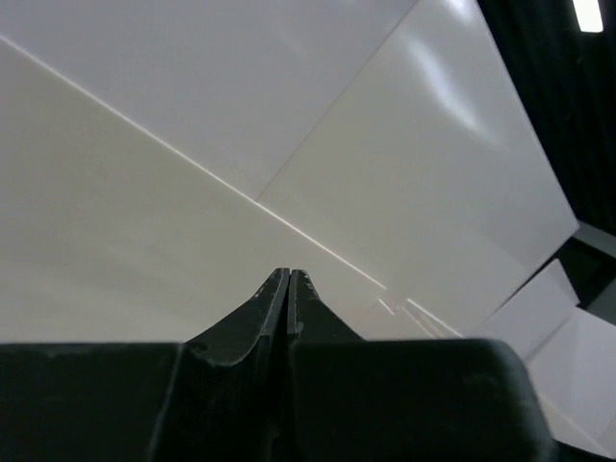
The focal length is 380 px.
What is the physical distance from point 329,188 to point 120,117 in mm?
454

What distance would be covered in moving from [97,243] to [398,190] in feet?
2.300

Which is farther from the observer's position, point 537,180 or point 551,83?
point 551,83

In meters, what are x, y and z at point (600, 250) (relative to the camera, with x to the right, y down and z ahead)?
(2.508, 0.120, 3.109)

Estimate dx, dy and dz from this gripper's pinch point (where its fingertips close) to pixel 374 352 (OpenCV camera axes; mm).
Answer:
(11, -7, -117)

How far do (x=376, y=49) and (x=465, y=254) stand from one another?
0.758 m

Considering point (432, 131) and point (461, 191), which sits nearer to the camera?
point (432, 131)

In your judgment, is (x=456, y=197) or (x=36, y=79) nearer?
(x=36, y=79)

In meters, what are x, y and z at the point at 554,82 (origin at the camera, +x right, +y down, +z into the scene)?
(1.415, -0.858, 2.066)

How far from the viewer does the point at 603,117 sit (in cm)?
209.8

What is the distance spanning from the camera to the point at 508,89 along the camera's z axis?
3.101 feet

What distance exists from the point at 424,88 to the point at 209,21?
0.489m

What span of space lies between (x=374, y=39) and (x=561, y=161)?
2.593 m

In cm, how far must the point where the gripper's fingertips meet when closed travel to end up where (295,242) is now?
75.4

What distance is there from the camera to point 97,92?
0.594 metres

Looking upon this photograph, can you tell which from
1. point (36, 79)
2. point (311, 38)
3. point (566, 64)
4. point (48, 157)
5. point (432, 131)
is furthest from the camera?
point (566, 64)

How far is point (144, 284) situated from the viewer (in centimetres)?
79.2

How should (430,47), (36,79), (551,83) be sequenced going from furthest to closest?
(551,83), (430,47), (36,79)

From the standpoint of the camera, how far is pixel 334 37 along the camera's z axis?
0.705 metres

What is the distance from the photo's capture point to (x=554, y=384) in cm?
177.7

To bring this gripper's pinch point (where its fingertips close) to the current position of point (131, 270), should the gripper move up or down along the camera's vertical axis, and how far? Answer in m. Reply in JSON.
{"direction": "down", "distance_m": 0.054}

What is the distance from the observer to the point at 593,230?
319.2 cm

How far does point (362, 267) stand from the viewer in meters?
1.055

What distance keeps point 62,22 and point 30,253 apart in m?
0.389

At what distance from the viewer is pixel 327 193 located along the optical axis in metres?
0.879

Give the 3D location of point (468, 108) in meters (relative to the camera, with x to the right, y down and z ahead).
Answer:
(0.415, -0.318, 0.923)

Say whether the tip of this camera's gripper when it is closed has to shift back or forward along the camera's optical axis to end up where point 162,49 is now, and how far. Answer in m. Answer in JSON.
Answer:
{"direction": "forward", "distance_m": 0.452}
